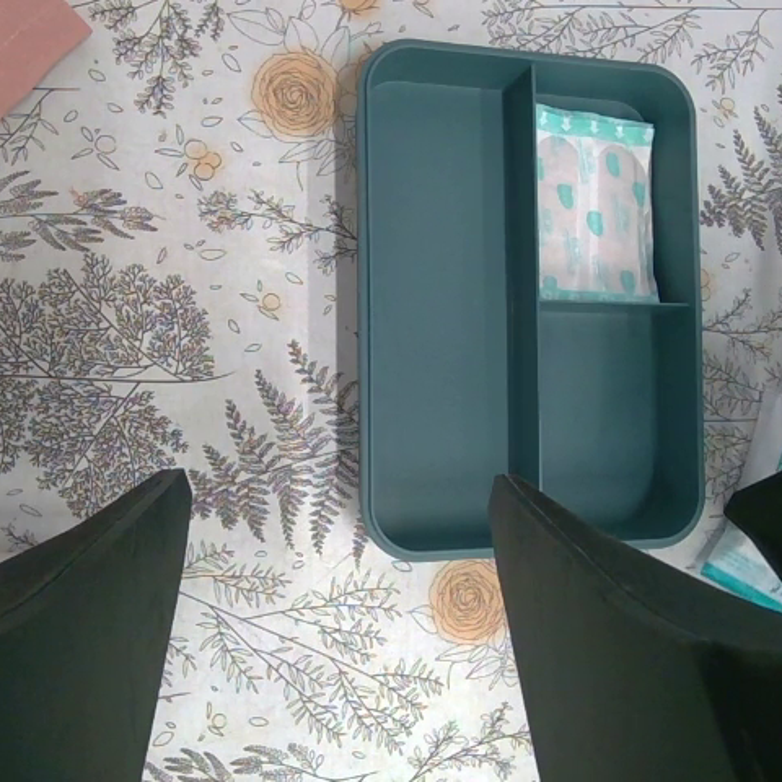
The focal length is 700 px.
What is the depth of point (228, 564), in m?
0.296
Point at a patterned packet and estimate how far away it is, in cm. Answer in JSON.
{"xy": [590, 145], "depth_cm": 32.7}
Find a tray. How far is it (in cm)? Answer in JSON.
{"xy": [538, 390], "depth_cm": 30.6}
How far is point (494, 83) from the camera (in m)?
0.319
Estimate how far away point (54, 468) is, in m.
0.284
